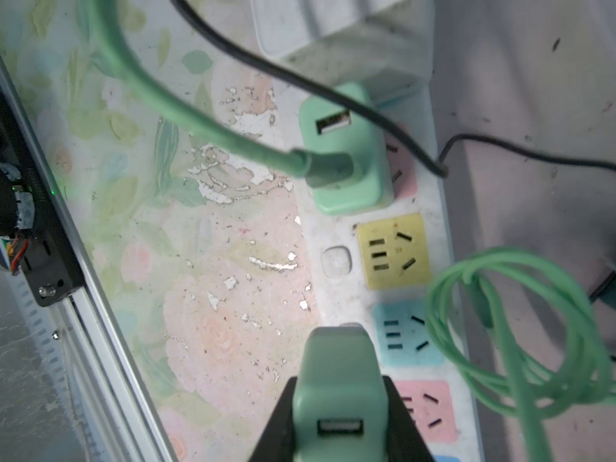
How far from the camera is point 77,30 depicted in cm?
24.7

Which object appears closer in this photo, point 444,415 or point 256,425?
point 444,415

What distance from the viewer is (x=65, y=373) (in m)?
0.314

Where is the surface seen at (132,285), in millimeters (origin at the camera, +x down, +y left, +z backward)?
(48, 161, -259)

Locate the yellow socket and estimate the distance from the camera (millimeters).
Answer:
(394, 249), 130 millimeters

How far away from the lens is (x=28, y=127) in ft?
0.949

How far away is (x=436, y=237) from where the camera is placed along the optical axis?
121 mm

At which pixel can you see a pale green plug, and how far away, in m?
[337,375], 0.072 m

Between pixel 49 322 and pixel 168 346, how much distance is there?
0.167 m

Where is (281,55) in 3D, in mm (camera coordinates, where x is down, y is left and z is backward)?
(-51, 7, -84)

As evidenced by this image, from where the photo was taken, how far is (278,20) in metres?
0.083

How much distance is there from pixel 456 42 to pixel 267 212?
14.8 centimetres

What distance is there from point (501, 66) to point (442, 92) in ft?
0.096

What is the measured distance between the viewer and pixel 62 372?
0.317 m

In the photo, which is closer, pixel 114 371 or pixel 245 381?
pixel 245 381

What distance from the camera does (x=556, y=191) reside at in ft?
0.403

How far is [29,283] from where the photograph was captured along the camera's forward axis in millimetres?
302

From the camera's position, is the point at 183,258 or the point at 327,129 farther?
the point at 183,258

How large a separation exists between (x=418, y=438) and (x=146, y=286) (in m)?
0.257
